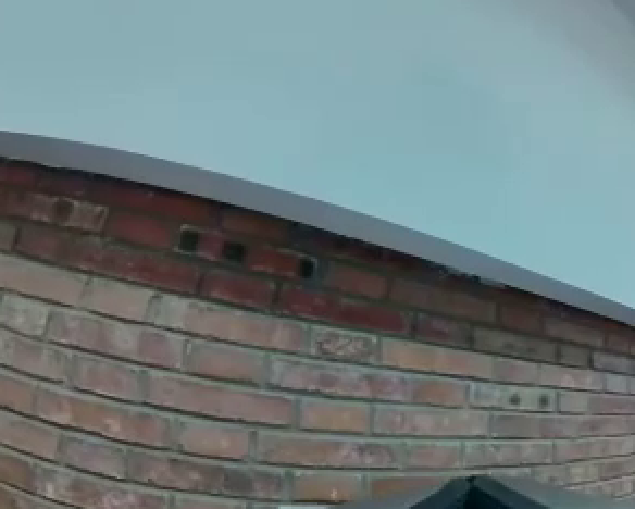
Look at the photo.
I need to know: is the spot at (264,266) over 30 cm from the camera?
yes
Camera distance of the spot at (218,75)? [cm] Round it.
53
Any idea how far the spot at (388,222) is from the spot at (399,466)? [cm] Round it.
41
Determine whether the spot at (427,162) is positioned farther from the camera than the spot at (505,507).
yes
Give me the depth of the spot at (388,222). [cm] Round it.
48
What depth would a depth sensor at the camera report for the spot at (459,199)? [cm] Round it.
50
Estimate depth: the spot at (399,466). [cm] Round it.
48
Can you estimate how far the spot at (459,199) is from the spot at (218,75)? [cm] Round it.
43
